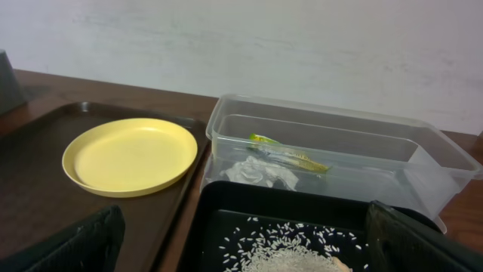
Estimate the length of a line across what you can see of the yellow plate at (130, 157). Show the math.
Real size ~ 18.1 cm
Edge pixels: (63, 157), (195, 157)
Apparent size = 195 - 63 = 132 px
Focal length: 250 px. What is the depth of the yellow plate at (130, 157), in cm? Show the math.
Depth = focal length * real size / apparent size = 250 * 18.1 / 132 = 34.3 cm
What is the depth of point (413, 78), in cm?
53.8
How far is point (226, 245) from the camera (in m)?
0.270
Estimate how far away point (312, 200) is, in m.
0.288
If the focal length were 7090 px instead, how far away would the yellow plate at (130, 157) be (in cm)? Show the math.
Depth = focal length * real size / apparent size = 7090 * 18.1 / 132 = 972.2 cm
